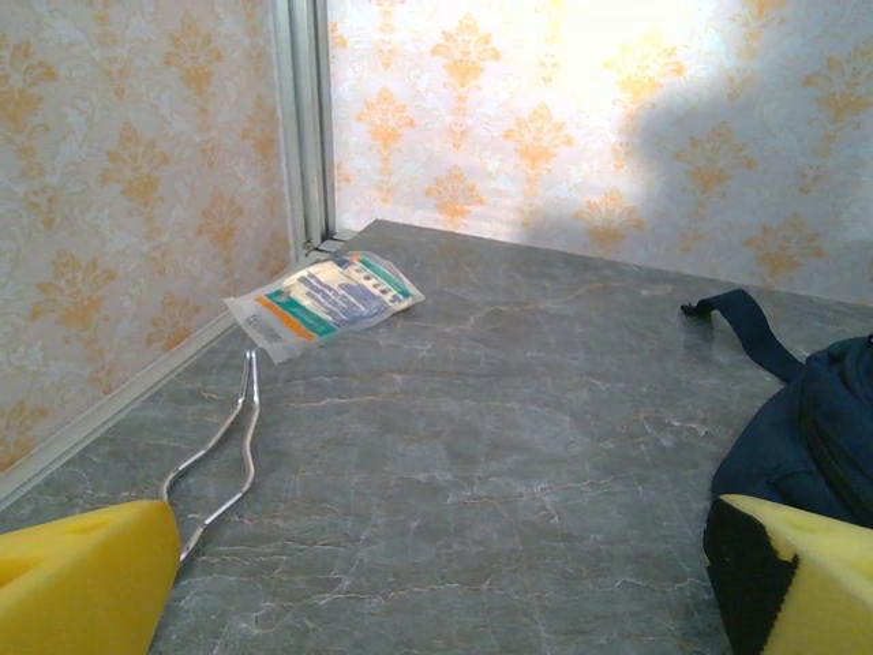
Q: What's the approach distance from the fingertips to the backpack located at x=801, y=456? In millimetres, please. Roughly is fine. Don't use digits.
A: one hundred millimetres
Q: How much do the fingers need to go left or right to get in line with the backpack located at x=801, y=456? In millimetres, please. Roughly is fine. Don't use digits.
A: one hundred forty-four millimetres to the right
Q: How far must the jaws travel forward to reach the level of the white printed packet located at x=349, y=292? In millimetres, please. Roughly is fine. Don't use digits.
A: three hundred three millimetres
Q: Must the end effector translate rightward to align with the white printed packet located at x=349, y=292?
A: nope
